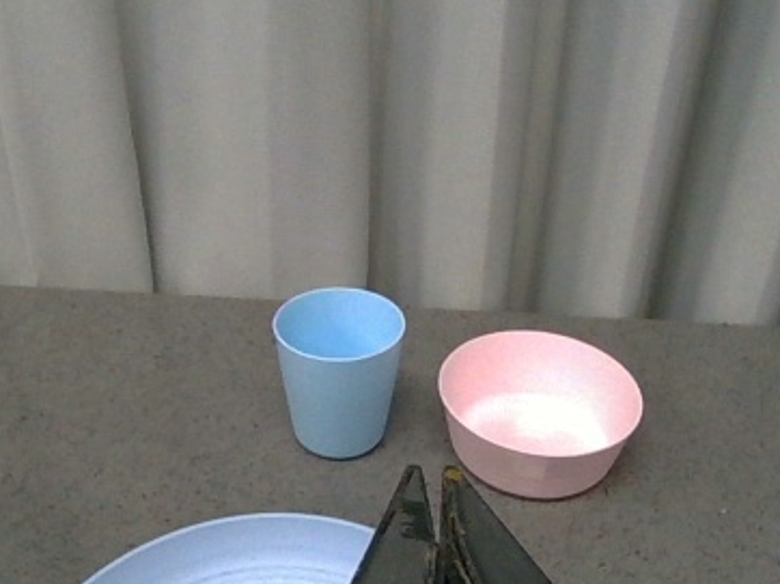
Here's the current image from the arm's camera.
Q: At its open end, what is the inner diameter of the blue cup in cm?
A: 7
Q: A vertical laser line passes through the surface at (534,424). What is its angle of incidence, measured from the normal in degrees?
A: 5
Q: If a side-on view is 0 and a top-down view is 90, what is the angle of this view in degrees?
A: 30
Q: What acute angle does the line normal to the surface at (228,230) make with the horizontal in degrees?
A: 3
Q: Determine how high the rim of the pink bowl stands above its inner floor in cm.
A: 4
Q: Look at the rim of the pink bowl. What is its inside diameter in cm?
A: 11
